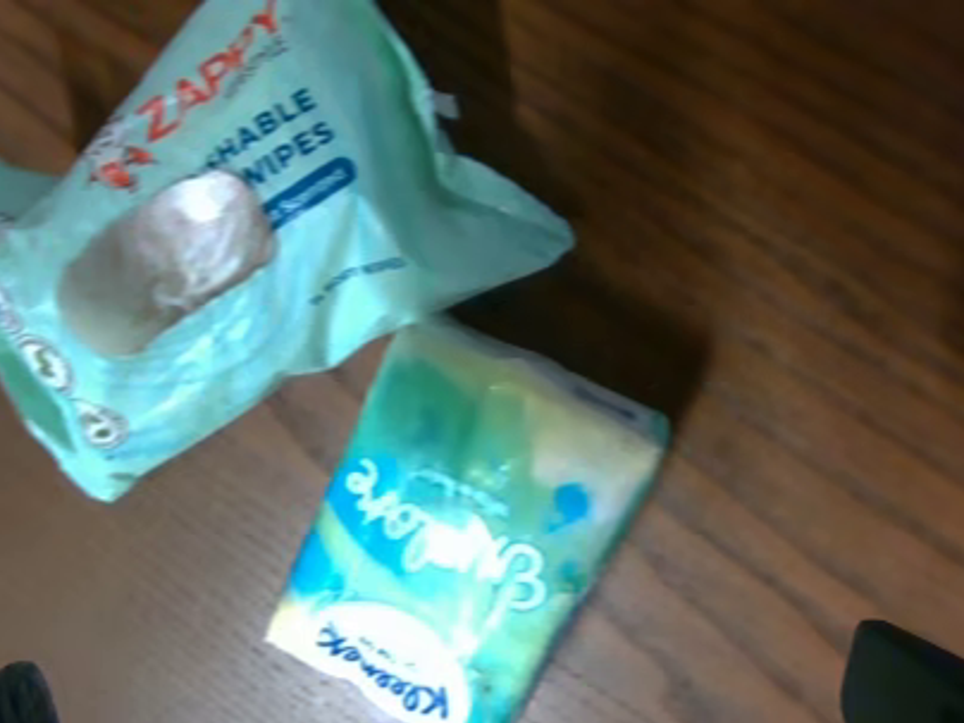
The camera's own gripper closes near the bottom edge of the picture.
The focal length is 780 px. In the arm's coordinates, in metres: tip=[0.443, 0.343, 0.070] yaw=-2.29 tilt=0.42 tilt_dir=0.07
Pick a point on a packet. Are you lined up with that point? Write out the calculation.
Packet: at (495, 473)
Spot straight below the gripper: (504, 588)
Offset right in the image ≈ -0.002 m
Offset up in the image ≈ 0.021 m
Image right, in the arm's axes = (cos(yaw), sin(yaw)) = (cos(-2.29), sin(-2.29)) = (-0.659, -0.752)
Image up, in the arm's axes = (-sin(yaw), cos(yaw)) = (0.752, -0.659)
Move = offset right * image right + offset up * image up = -0.002 * (-0.659, -0.752) + 0.021 * (0.752, -0.659) = (0.017, -0.012) m
New position = tip + move = (0.443, 0.343) + (0.017, -0.012) = (0.460, 0.331) m
Distance to move = sqrt(0.017^2 + (-0.012)^2) = 0.021 m
Lined up (within 0.02 m)? 0.021 >= 0.02, so no
